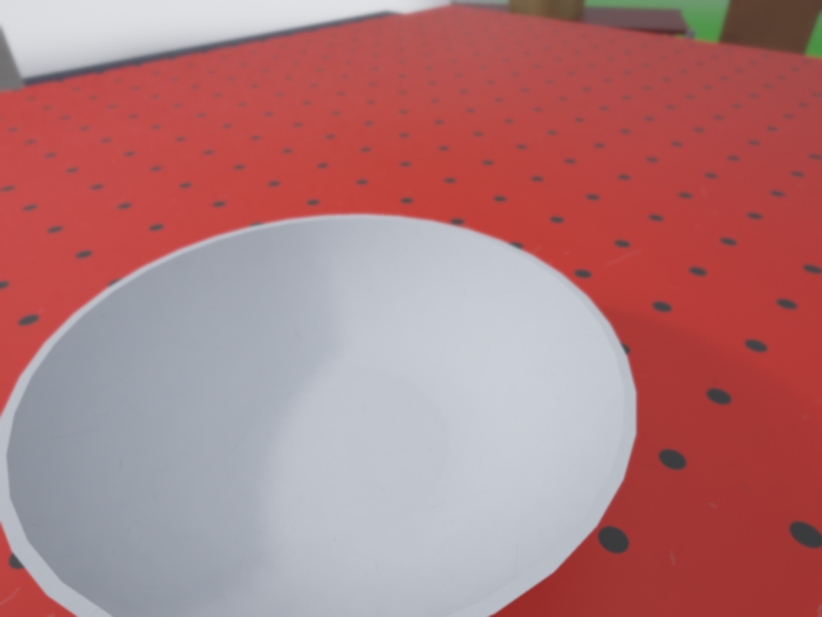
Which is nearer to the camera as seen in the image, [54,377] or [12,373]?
[54,377]

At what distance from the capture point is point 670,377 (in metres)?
0.22

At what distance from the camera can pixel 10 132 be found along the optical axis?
1.487ft

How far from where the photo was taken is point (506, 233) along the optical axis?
0.32 meters

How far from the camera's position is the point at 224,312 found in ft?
0.73

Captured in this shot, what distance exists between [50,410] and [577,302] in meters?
0.16

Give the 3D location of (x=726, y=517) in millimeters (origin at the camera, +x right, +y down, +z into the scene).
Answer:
(94, 63, 173)

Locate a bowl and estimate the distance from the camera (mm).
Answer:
(317, 428), 198 mm

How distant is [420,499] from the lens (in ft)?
0.57

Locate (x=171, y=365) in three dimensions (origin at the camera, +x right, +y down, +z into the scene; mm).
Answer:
(-85, 20, 204)

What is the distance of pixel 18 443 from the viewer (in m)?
0.14

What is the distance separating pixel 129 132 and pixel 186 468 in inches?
14.22

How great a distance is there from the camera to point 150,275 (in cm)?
20.7

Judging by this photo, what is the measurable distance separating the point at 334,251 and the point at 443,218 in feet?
0.35

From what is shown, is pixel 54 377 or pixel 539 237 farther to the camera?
pixel 539 237

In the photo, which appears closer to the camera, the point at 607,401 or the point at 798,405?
the point at 607,401

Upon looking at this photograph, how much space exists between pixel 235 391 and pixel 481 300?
0.320 feet

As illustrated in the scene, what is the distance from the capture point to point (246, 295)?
0.23 meters
